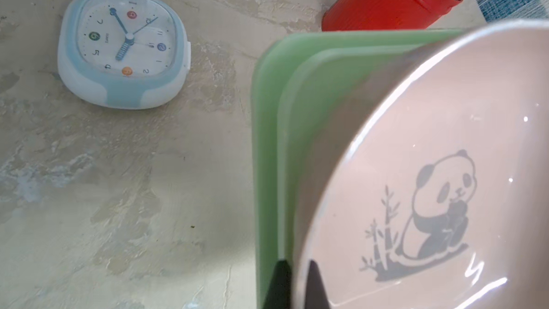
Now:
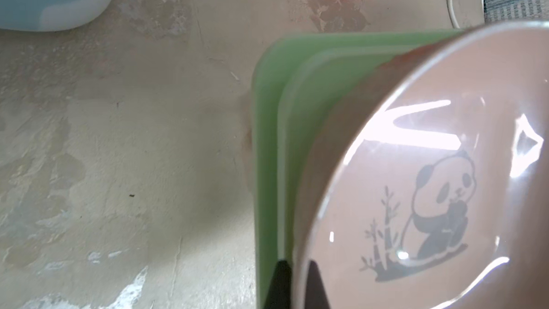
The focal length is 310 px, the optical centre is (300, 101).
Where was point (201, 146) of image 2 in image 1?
[244, 190]
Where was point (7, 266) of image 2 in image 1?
[108, 272]
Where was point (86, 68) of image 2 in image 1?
[165, 134]
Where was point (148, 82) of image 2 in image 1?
[205, 142]
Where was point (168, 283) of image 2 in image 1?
[220, 304]
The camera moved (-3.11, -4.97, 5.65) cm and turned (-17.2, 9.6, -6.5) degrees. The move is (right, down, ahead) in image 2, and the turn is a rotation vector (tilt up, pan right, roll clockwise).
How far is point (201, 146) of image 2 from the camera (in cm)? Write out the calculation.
In image 1: (244, 190)
Lens distortion: small, but non-square pixels can throw off triangulation
Estimated depth: about 23.1 cm
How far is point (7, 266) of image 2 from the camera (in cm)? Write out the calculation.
In image 1: (108, 272)
Lens distortion: small, but non-square pixels can throw off triangulation
Estimated depth: about 15.9 cm
